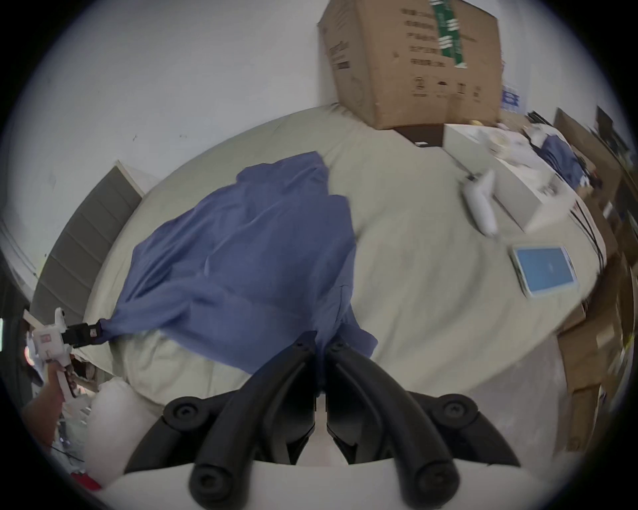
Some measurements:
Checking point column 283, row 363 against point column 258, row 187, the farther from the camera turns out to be point column 258, row 187.
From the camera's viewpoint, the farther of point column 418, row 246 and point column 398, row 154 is point column 398, row 154.
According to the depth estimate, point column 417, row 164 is 0.317 m from the camera.
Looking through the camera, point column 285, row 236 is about 0.258 m away.
